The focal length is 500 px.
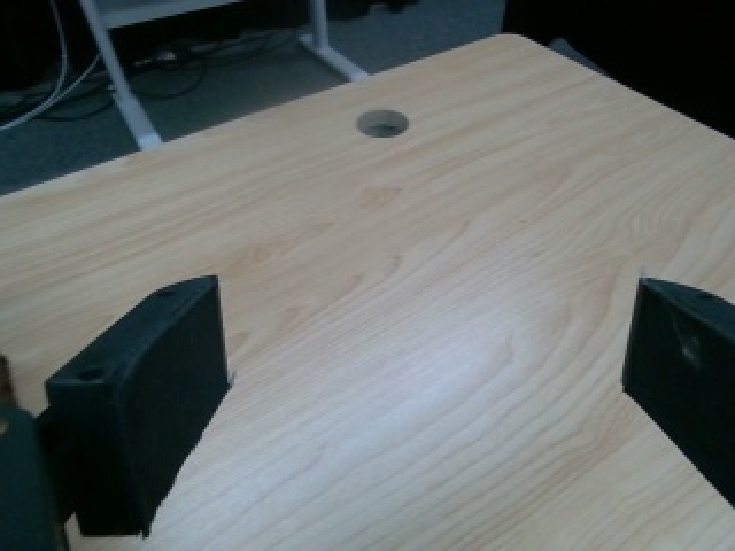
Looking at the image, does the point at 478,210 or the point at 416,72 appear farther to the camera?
the point at 416,72

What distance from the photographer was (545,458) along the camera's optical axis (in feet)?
0.84

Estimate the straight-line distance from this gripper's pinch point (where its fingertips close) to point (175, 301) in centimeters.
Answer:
5.3

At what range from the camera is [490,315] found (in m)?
0.32

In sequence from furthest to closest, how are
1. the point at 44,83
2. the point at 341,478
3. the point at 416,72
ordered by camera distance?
1. the point at 44,83
2. the point at 416,72
3. the point at 341,478

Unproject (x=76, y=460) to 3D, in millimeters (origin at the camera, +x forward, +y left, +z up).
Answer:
(65, 38, -24)

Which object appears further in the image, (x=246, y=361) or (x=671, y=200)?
(x=671, y=200)

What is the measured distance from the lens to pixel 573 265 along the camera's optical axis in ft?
1.14

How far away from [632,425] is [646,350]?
21.5 cm

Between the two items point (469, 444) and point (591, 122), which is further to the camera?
point (591, 122)

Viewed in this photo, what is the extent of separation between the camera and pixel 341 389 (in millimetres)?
286

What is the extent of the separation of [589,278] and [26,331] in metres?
0.37

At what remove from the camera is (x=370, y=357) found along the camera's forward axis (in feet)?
0.99

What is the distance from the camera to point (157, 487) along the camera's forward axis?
0.237ft

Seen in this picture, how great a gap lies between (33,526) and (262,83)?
1.88 m

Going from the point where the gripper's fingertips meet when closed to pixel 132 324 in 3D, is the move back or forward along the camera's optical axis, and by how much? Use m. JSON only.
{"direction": "back", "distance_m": 0.037}

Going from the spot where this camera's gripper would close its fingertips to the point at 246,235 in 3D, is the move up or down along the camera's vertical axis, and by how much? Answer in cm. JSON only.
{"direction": "up", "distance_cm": 3.7}

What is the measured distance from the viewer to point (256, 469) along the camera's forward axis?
0.26m

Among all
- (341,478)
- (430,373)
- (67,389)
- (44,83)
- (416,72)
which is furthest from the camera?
(44,83)

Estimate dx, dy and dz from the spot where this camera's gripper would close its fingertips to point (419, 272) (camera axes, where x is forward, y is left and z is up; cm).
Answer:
(23.2, -2.4, 1.0)

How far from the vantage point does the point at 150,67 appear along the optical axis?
6.073 feet

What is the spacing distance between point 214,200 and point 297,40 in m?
1.82

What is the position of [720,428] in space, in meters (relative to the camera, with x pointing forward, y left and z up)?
(0.072, -0.052, -0.022)

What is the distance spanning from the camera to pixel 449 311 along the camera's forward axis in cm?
32.2

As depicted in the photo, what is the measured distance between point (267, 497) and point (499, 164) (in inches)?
12.52

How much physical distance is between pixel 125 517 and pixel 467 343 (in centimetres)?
25.6

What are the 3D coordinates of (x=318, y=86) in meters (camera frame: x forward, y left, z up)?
(1.749, 0.173, 0.664)
